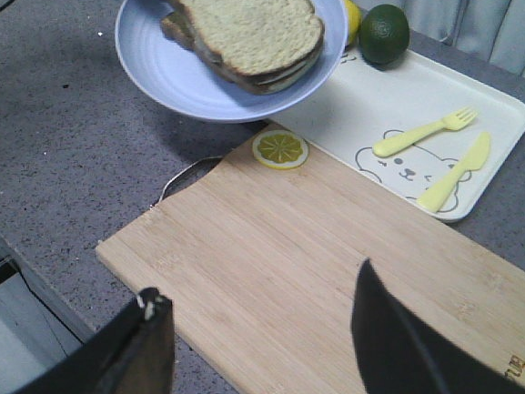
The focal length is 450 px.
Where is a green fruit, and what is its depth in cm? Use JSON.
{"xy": [384, 32], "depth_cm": 58.2}
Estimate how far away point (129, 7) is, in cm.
44.8
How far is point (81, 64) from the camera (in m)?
0.570
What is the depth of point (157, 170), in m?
0.459
